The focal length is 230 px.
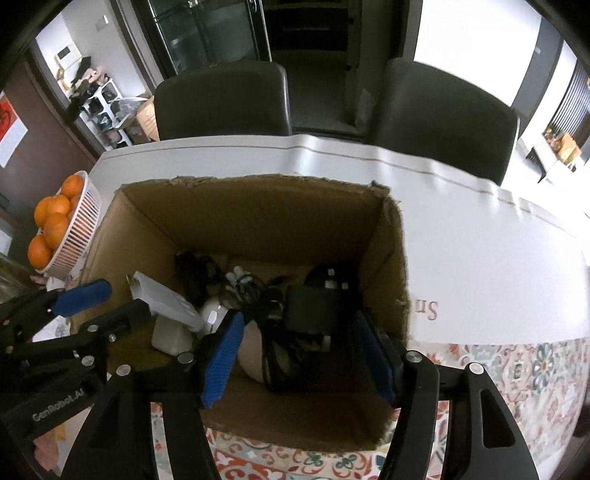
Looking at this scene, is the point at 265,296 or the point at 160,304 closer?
the point at 160,304

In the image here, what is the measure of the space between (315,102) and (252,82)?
4.916 feet

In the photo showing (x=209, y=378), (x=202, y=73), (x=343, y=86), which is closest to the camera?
(x=209, y=378)

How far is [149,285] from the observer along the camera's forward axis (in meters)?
0.174

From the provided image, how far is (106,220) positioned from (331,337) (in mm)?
226

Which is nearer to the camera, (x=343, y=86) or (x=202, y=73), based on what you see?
(x=202, y=73)

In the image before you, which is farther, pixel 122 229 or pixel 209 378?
pixel 122 229

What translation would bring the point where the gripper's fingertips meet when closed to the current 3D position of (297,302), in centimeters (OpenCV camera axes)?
(-0.2, 0.4, 6.0)

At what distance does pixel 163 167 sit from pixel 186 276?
0.278 metres

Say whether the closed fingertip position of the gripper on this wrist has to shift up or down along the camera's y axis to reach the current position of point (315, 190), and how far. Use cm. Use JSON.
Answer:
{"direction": "up", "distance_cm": 7.5}

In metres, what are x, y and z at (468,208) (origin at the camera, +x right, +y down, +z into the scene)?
(0.279, -0.076, 0.290)

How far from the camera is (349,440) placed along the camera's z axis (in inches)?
3.41

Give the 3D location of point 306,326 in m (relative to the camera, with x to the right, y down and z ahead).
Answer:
(0.006, 0.059, 0.180)

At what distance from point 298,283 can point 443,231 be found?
22.0cm

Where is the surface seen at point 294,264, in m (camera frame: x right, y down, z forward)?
(-0.005, 0.011, 0.258)

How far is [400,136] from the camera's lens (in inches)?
17.76

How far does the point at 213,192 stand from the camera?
0.491 feet

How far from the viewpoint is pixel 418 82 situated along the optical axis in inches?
13.61

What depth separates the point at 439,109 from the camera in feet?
1.203

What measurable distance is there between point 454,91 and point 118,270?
0.671 meters

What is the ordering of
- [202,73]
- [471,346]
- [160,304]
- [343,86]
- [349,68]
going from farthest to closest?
1. [343,86]
2. [349,68]
3. [202,73]
4. [471,346]
5. [160,304]

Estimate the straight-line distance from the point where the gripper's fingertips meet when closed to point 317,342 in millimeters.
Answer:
70

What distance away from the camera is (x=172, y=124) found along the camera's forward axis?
0.428 m

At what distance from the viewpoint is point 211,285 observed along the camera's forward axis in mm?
247

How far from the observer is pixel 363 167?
12.97 inches

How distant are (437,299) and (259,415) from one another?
0.243 m

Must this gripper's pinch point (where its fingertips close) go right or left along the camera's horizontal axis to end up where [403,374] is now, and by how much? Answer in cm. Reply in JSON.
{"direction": "right", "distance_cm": 3.7}
